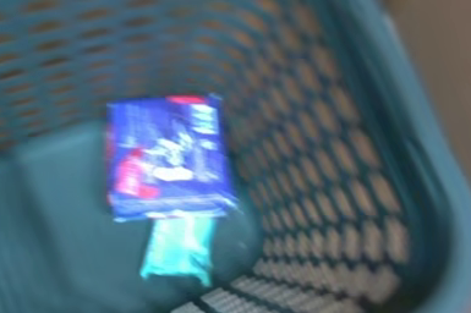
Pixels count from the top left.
Is the width of the purple pack smaller than 50 mm? Format: JSON -> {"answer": false}
In the image, is the purple pack up or down from the teal packet? Format: JSON -> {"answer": "up"}
